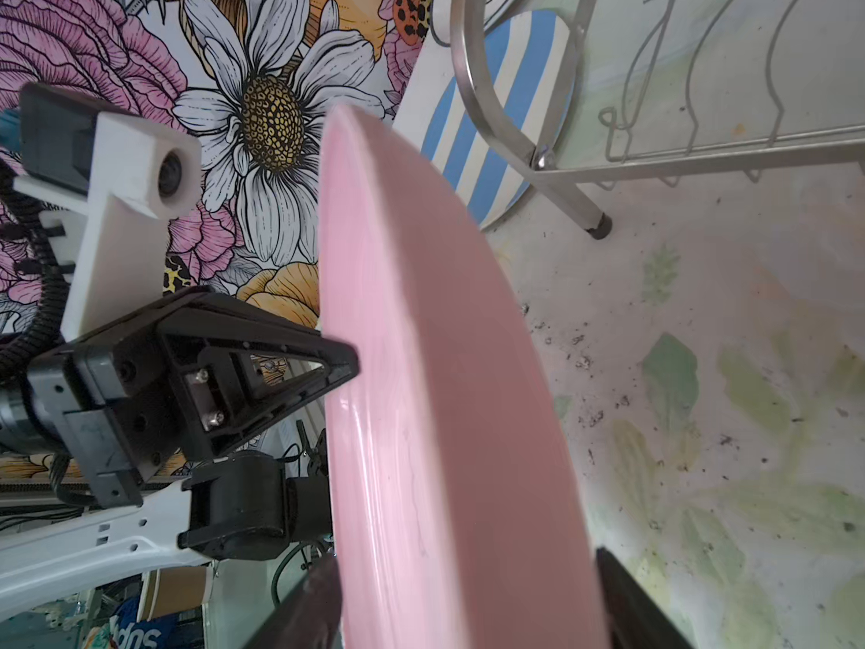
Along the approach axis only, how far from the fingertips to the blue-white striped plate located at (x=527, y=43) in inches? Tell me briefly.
About 14.3 in along the axis.
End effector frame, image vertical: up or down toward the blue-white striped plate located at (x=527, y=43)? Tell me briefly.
Head up to aim at the blue-white striped plate located at (x=527, y=43).
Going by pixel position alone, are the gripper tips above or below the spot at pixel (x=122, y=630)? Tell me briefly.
In the image, the gripper tips are above the spot at pixel (x=122, y=630).
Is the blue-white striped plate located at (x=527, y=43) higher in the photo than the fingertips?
Yes.
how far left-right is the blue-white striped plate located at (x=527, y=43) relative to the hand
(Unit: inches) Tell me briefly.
I'd say 2.1 in to the right.
